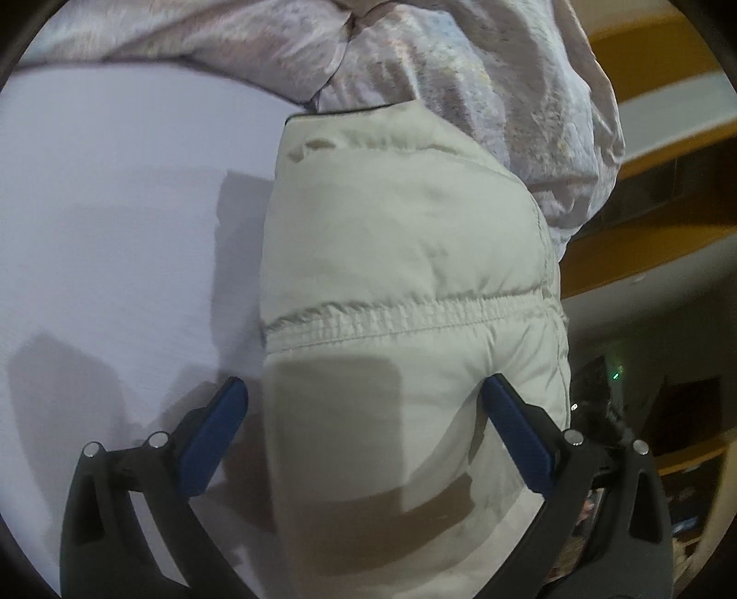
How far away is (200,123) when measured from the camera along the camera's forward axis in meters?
0.13

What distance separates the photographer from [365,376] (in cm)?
8.9

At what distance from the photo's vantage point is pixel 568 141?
249 mm

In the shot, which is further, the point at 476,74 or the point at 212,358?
the point at 476,74

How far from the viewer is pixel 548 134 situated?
0.25 meters

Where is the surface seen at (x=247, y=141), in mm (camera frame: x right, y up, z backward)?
(-80, 107, -156)

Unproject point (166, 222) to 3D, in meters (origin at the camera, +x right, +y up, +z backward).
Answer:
(-0.095, 0.037, -0.106)

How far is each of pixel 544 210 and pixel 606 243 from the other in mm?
1253

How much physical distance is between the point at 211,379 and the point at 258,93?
9.03 inches

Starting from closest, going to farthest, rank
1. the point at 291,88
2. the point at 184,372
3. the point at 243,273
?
the point at 184,372 < the point at 243,273 < the point at 291,88

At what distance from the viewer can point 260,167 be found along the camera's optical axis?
0.16 meters

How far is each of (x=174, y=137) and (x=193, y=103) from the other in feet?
0.15

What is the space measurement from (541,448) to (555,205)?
431mm

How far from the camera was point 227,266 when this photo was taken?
124mm

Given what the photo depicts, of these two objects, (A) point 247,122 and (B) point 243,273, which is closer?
(B) point 243,273

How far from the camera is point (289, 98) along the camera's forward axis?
21.2 centimetres

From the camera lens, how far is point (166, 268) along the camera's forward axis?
0.10 m
